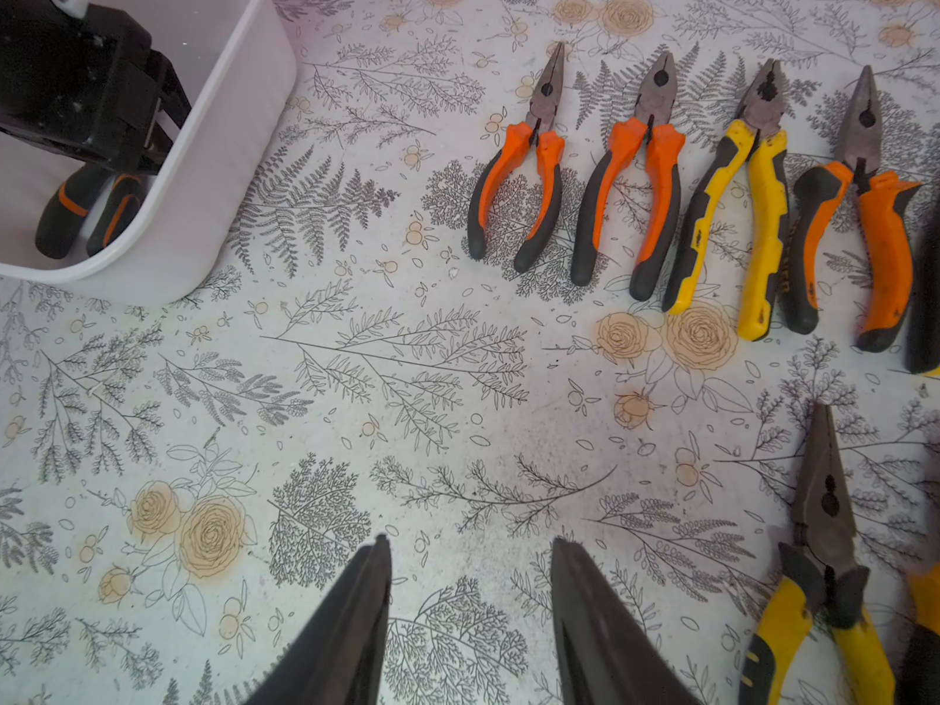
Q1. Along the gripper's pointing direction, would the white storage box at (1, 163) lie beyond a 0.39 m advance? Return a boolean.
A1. False

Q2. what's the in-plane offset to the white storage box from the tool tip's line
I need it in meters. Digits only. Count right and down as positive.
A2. (-0.304, -0.072)

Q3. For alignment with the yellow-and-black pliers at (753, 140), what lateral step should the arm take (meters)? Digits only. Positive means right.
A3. 0.169

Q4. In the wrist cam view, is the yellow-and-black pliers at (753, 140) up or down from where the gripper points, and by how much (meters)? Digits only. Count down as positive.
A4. -0.084

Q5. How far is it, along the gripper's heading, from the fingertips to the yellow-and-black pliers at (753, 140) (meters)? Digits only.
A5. 0.199

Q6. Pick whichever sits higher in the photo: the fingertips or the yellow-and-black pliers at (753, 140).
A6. The yellow-and-black pliers at (753, 140)

